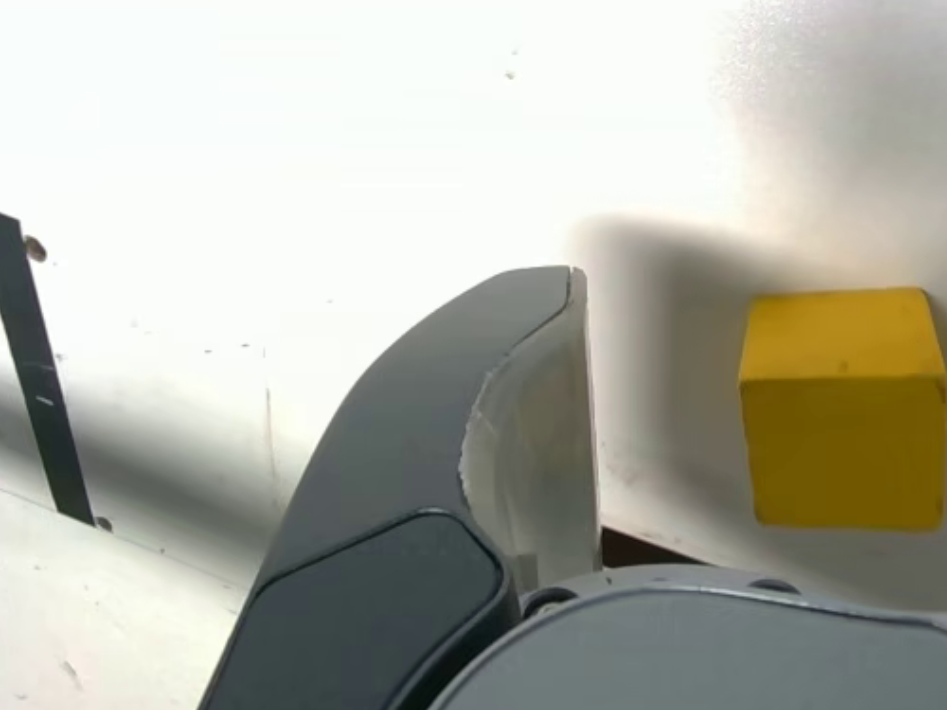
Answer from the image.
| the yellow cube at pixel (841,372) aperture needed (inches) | 1.5 |
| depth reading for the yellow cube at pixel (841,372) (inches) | 5.9 |
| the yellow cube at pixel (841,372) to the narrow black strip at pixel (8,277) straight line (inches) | 10.9 |
